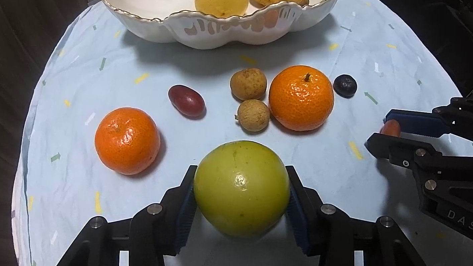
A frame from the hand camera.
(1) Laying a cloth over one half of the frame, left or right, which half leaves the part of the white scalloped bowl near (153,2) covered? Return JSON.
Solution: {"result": "left"}
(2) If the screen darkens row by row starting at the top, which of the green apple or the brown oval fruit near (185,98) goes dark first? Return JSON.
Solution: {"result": "the brown oval fruit"}
